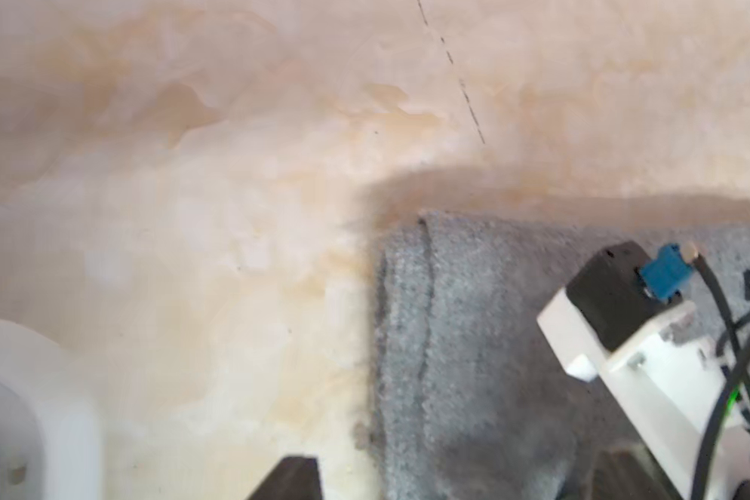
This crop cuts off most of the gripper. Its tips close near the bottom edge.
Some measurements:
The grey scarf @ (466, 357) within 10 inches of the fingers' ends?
Yep
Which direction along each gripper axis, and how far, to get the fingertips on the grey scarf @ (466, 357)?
Right: 0.4 inches, down: 3.9 inches, forward: 5.2 inches
